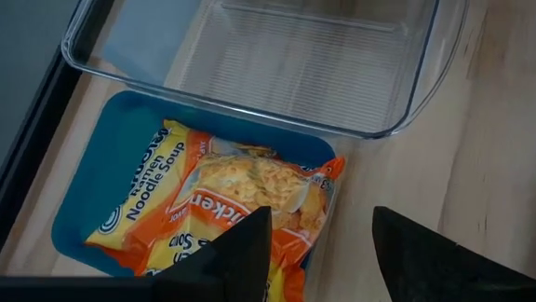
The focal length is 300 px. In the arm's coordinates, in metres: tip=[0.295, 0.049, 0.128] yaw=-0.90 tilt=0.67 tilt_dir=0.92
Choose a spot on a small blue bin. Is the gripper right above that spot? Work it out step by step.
Small blue bin: at (75, 214)
Going straight down, the gripper lands at: (347, 244)
Offset right in the picture: about -0.193 m
Offset up in the picture: about 0.019 m
Picture right, in the arm's axes = (cos(yaw), sin(yaw)) = (cos(-0.90), sin(-0.90)) = (0.622, -0.783)
Picture up, in the arm's axes = (-sin(yaw), cos(yaw)) = (0.783, 0.622)
Move = offset right * picture right + offset up * picture up = -0.193 * (0.622, -0.783) + 0.019 * (0.783, 0.622) = (-0.105, 0.163) m
Target = tip + move = (0.295, 0.049) + (-0.105, 0.163) = (0.190, 0.212) m
Length of the move = sqrt((-0.105)^2 + 0.163^2) = 0.194 m
Lined up (within 0.02 m)? 0.194 >= 0.02, so no
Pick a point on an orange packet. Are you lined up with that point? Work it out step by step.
Orange packet: at (233, 195)
Going straight down, the gripper lands at: (347, 244)
Offset right in the picture: about -0.060 m
Offset up in the picture: about 0.023 m
Picture right, in the arm's axes = (cos(yaw), sin(yaw)) = (cos(-0.90), sin(-0.90)) = (0.622, -0.783)
Picture up, in the arm's axes = (-sin(yaw), cos(yaw)) = (0.783, 0.622)
Move = offset right * picture right + offset up * picture up = -0.060 * (0.622, -0.783) + 0.023 * (0.783, 0.622) = (-0.019, 0.061) m
Target = tip + move = (0.295, 0.049) + (-0.019, 0.061) = (0.276, 0.110) m
Length of the move = sqrt((-0.019)^2 + 0.061^2) = 0.064 m
Lined up (within 0.02 m)? 0.064 >= 0.02, so no
